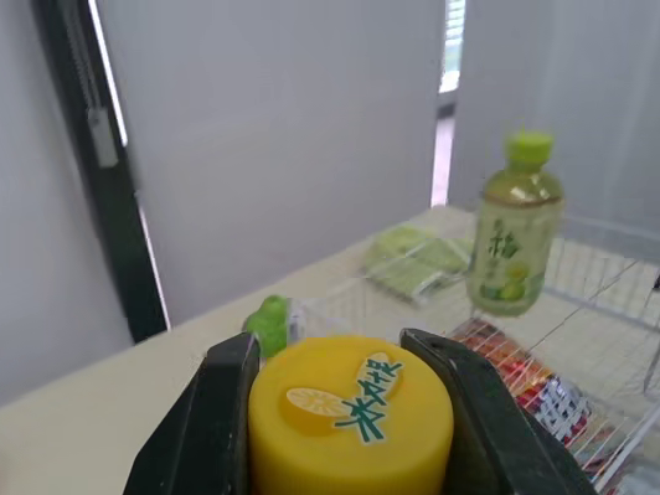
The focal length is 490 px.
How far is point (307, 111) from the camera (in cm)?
89.0
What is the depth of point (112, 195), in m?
0.737
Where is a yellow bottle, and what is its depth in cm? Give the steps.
Pixel: (522, 197)
Edges: (502, 314), (534, 132)
Size in the image = √((534 - 502)² + (314 - 132)²) = 185 px
True size ≈ 15.4 cm
Distance from the camera = focal length · true size / size in the image = 490 · 15.4 / 185 = 40.8 cm
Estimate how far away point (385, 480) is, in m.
0.063
